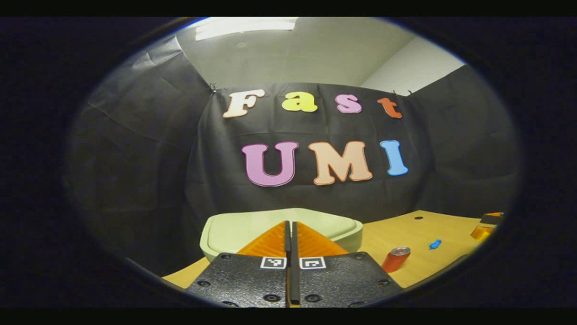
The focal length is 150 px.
> Guess how far the spot at [397, 112] is from the lens.
[A] 80.3 centimeters
[B] 41.2 centimeters
[C] 156.7 centimeters
A
> Give the 3D distance separating the spot at [182, 220] and the spot at [333, 65].
[A] 396.2 centimeters
[B] 239.7 centimeters
[C] 654.9 centimeters
B
> What's the depth to the spot at [182, 220]?
[A] 68.7 centimeters
[B] 117.3 centimeters
[C] 23.5 centimeters
[D] 40.2 centimeters
A
> What is the depth value of the spot at [340, 166]?
[A] 154.6 centimeters
[B] 37.9 centimeters
[C] 76.5 centimeters
C
> How far off is the spot at [333, 65] from whoever took this picture?
[A] 277.2 centimeters
[B] 504.9 centimeters
[C] 83.5 centimeters
[D] 152.1 centimeters
D
> Looking at this photo, what's the depth of the spot at [236, 181]?
[A] 169.8 centimeters
[B] 78.1 centimeters
[C] 369.4 centimeters
B
